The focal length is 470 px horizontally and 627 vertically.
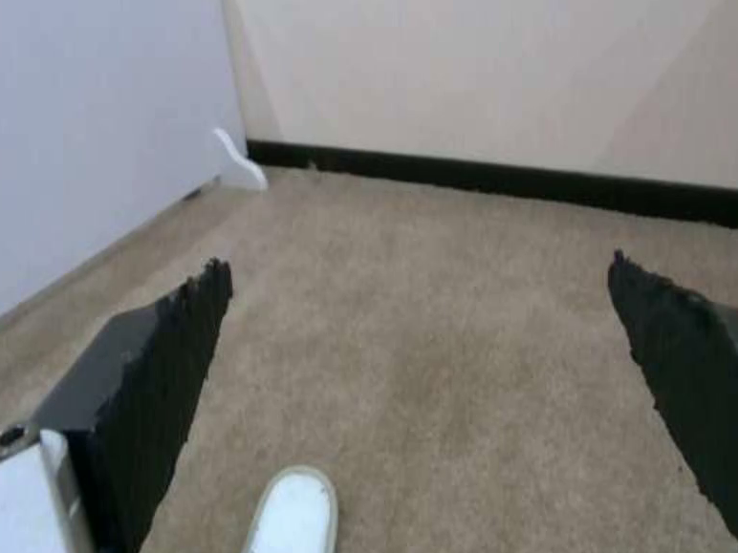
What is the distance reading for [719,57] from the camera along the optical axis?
0.707 m

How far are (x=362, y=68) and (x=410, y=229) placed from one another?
1.012 feet

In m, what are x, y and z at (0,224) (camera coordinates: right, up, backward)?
(-0.598, 0.063, -0.772)

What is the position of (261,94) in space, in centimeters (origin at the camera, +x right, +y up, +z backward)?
(-26.8, 34.2, -117.3)

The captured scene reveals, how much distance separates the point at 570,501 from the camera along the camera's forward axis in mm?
455

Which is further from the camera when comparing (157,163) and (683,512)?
(157,163)

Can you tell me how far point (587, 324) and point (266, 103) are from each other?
86.3 cm

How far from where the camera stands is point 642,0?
0.724 meters

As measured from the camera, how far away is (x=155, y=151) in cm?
100.3

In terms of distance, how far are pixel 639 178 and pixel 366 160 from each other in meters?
0.565

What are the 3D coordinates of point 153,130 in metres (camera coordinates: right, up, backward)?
(-0.454, 0.231, -0.994)

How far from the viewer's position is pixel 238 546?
46.4cm

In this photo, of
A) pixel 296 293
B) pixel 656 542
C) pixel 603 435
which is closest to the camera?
pixel 656 542

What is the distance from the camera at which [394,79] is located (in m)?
0.987

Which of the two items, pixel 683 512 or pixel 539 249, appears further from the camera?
pixel 539 249

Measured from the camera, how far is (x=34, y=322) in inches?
31.08

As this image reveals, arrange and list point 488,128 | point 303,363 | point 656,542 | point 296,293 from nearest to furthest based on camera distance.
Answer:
point 656,542
point 303,363
point 296,293
point 488,128

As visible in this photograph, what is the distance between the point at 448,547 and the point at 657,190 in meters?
0.661

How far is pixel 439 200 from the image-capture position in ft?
3.191

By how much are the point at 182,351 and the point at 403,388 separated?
51.2 centimetres

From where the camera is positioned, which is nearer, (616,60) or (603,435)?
(603,435)

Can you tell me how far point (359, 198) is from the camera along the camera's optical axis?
1.023 m

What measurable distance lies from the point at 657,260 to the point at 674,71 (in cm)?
23.5
